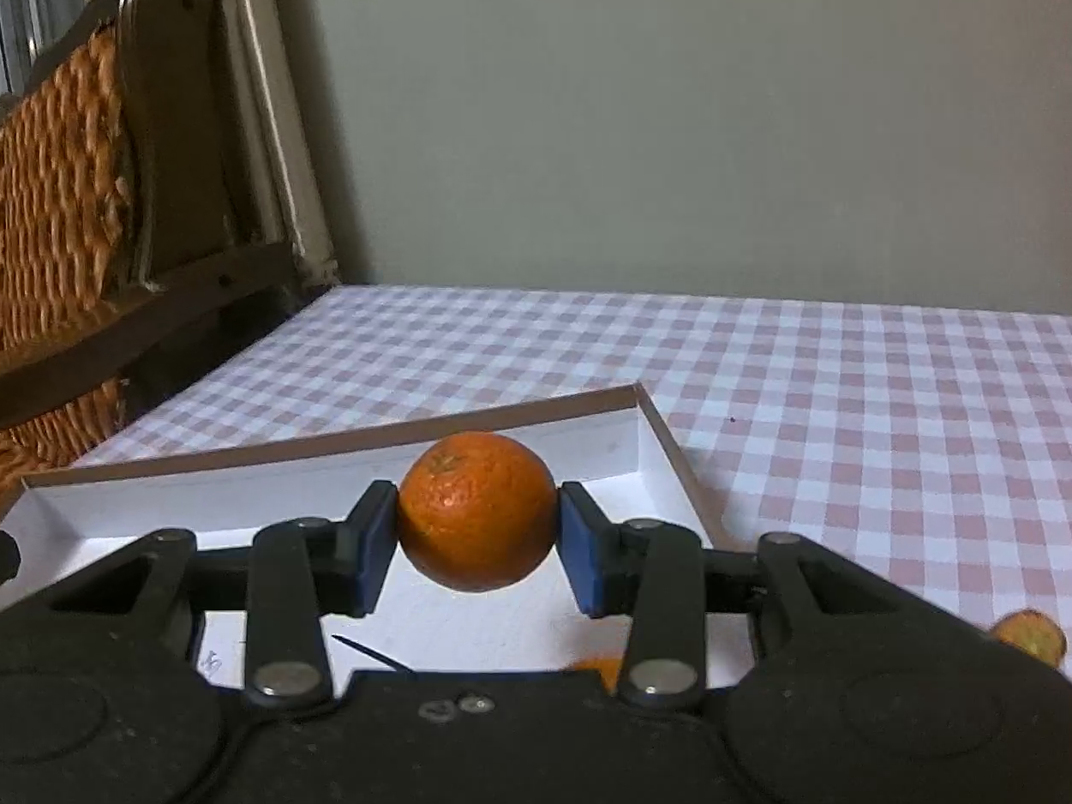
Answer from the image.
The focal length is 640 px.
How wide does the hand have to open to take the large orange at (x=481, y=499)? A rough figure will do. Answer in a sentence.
The span of the large orange at (x=481, y=499) from edge to edge is 3cm.

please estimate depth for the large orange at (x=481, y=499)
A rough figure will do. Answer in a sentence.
Measured from the camera, the large orange at (x=481, y=499) is 13cm away.

